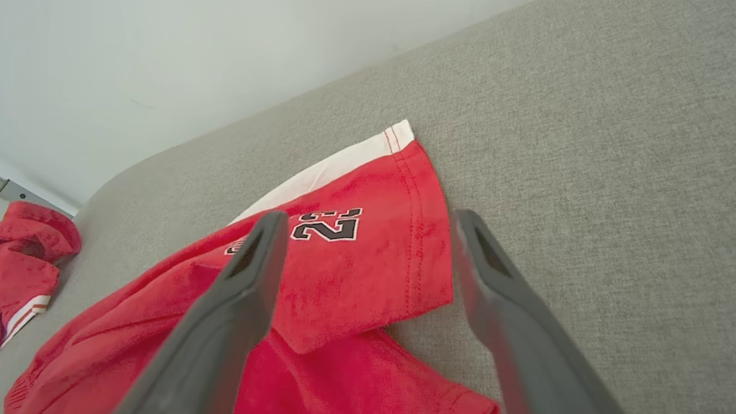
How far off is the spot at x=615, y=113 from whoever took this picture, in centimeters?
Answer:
19.6 cm.
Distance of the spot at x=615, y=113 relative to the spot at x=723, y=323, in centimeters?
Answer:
Around 10.8 cm.
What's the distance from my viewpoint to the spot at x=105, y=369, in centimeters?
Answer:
20.7 cm from the camera.
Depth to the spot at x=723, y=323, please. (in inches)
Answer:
5.2 in from the camera.
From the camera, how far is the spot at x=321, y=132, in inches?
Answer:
It's 13.1 in away.
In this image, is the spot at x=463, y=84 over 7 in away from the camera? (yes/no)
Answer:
yes
